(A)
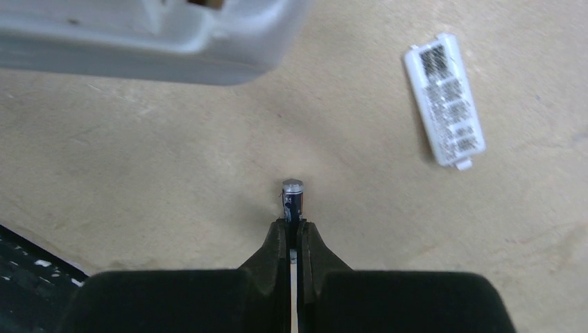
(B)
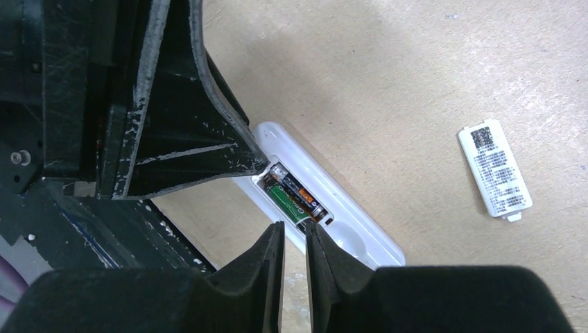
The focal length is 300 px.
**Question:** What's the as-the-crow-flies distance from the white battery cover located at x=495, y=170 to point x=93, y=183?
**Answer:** 20.7 centimeters

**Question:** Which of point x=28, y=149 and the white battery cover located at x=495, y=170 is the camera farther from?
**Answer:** point x=28, y=149

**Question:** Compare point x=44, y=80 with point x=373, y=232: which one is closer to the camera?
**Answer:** point x=44, y=80

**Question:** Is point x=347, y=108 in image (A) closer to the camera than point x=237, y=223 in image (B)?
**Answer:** yes

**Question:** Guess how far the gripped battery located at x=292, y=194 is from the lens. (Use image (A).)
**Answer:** 13.9 centimeters

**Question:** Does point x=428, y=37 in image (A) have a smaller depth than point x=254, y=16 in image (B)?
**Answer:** yes

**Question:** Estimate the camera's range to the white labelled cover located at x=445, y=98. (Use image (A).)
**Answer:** 13.6 centimeters

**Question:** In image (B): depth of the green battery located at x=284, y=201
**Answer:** 19.4 centimeters

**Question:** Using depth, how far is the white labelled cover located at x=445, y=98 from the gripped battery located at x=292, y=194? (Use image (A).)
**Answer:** 8.2 centimeters

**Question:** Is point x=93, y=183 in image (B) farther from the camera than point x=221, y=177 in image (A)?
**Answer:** no

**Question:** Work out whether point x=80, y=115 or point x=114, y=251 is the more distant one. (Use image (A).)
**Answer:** point x=114, y=251

